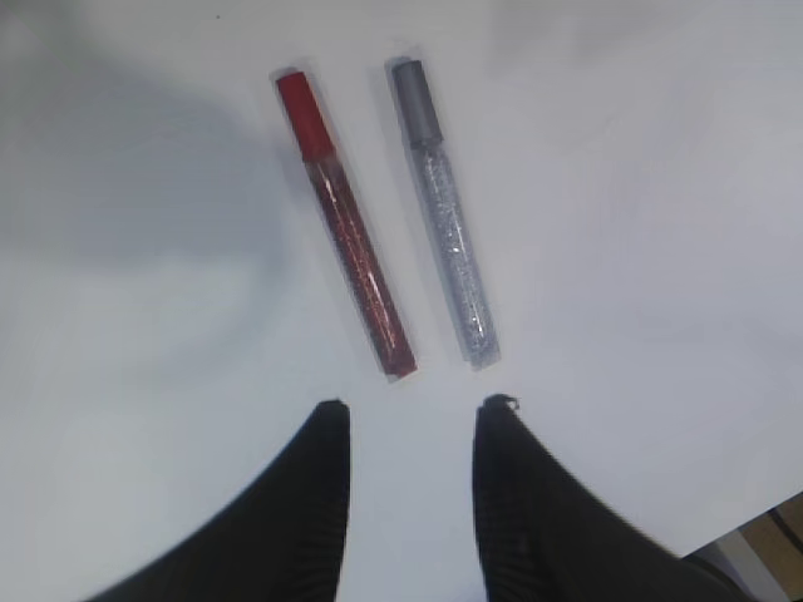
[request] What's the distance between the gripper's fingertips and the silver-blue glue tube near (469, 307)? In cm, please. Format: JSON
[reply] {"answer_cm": 14.4}
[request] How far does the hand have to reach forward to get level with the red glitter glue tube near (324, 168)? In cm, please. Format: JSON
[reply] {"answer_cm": 14.1}
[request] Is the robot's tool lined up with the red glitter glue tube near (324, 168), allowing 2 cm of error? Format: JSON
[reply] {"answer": false}
